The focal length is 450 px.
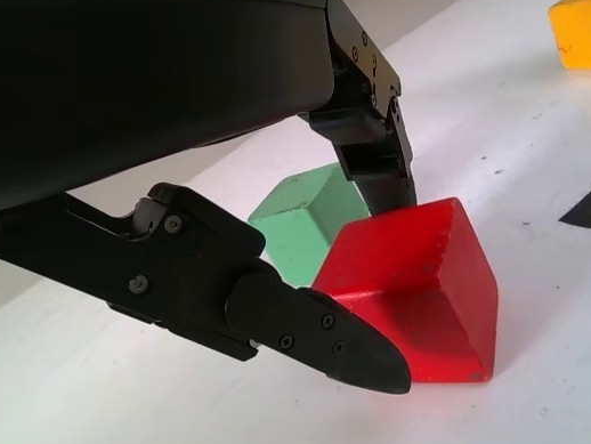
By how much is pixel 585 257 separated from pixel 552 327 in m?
0.036

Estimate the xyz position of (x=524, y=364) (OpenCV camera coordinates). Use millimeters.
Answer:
(76, 47, 149)

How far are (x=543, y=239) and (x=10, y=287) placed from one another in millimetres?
582

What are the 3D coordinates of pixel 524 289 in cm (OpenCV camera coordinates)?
(8.9, 2.6, 17.5)

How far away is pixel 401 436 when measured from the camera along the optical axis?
0.491 ft

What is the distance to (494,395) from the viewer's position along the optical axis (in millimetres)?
146

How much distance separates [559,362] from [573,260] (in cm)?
4.9

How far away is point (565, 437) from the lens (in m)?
0.125

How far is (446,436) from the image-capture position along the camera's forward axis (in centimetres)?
14.2

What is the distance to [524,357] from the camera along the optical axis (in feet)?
0.496

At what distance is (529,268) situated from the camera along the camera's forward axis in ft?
0.595

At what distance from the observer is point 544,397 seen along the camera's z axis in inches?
5.38

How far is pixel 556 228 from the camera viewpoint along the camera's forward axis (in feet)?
0.627

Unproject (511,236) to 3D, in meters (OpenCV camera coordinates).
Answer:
(0.097, 0.007, 0.200)

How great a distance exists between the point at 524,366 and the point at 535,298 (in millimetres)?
31

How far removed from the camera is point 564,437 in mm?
125
